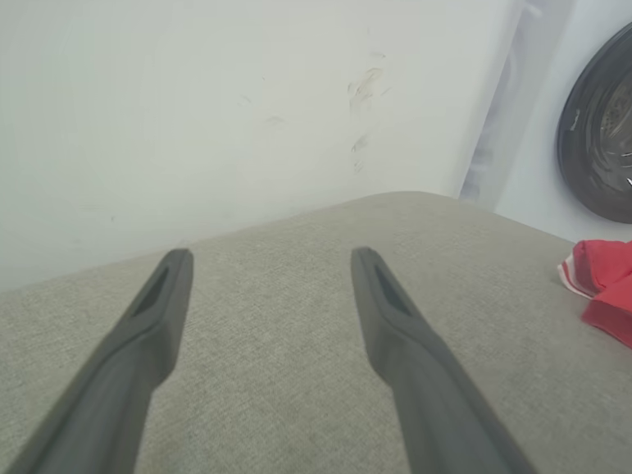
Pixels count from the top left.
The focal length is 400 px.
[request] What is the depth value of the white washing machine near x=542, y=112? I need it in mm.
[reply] 855 mm
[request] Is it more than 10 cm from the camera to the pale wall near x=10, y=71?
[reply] yes
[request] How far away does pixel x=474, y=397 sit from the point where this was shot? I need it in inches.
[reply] 2.7 in
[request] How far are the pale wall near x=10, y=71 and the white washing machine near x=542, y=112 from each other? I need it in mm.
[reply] 912 mm
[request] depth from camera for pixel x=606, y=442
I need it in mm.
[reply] 210 mm
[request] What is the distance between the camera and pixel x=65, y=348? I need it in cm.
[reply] 20.8 cm
